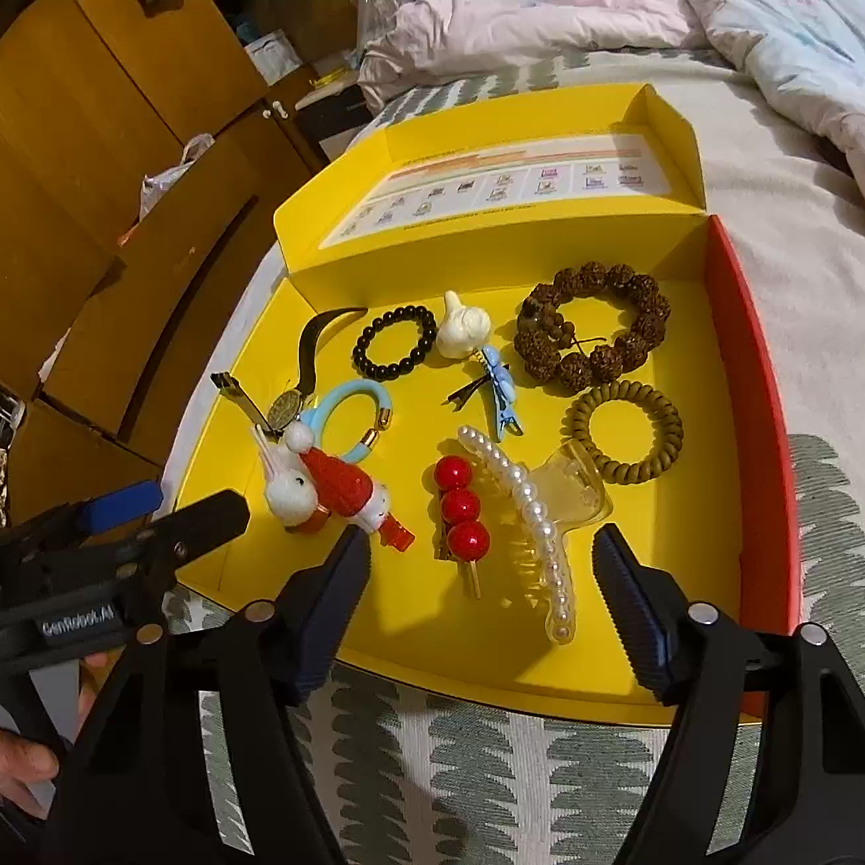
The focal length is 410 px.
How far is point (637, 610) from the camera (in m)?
0.08
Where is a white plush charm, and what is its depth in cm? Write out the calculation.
Location: (464, 329)
Opposite edges: (459, 359), (469, 306)
Size in the image = √((469 - 459)² + (359 - 306)²) = 54 px
Physical size ≈ 3.2 cm
Depth = focal length × physical size / size in the image = 410 × 3.2 / 54 = 24.3 cm
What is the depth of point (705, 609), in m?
0.07
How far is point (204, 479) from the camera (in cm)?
24.0
